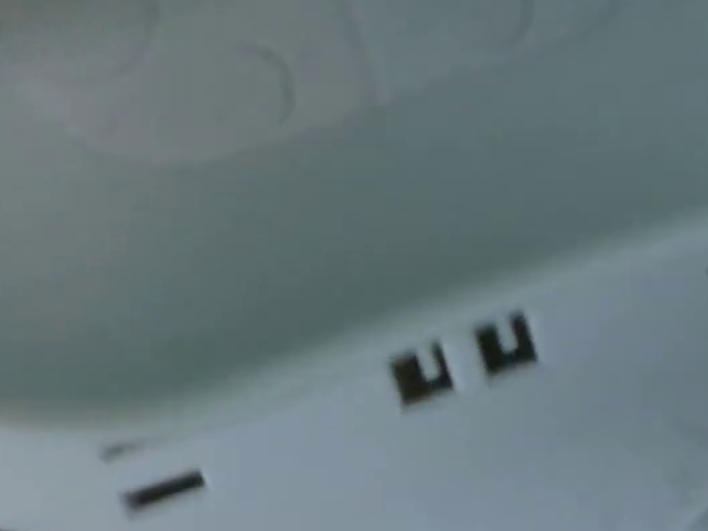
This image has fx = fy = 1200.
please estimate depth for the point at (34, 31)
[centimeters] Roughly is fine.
11
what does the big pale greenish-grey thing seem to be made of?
it looks like smooth plastic, though the blur makes it hard to be sure.
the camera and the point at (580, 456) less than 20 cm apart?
yes
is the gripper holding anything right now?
i can't tell, since no gripper fingers are clearly visible in this view.
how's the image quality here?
it's dim and blurry, with soft edges all over.
